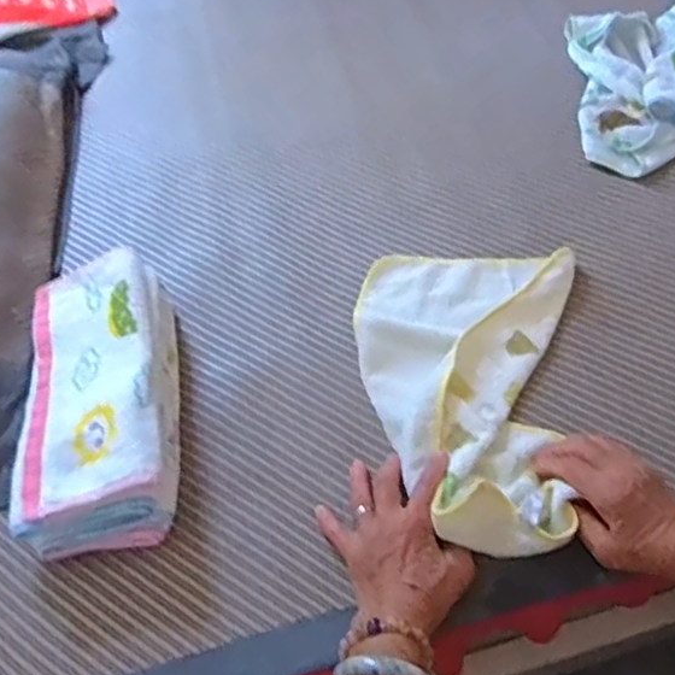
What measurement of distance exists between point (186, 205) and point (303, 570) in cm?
46.0

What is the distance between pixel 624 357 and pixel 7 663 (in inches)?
23.96

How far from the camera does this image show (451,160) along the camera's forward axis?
2.786 ft

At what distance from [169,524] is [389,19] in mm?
774

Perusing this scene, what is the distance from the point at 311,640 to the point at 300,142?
23.03 inches

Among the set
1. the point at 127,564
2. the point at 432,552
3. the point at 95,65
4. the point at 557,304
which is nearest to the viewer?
the point at 432,552

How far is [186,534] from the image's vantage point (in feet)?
2.091

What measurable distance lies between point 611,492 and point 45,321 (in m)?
0.537

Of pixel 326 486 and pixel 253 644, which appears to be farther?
pixel 326 486

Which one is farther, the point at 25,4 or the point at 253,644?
the point at 25,4

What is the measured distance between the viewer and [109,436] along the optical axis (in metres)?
0.610

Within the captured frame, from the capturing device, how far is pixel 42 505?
0.592 meters

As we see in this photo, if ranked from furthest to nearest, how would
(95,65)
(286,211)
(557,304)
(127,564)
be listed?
(95,65) > (286,211) > (557,304) > (127,564)

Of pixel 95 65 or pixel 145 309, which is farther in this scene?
pixel 95 65

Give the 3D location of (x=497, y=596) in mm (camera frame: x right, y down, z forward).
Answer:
(128, 207, 569)

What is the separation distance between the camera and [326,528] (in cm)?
62.1

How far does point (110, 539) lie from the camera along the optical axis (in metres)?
0.623

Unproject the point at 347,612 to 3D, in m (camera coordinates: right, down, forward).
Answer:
(0.009, 0.224, 0.589)

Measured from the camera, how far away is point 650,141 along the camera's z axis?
0.808m

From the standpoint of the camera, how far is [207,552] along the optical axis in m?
0.628

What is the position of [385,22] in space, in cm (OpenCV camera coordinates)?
(7.0, -46.1, 101.9)

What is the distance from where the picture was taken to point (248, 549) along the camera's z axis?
62.9 cm

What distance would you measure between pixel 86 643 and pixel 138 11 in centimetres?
91.1
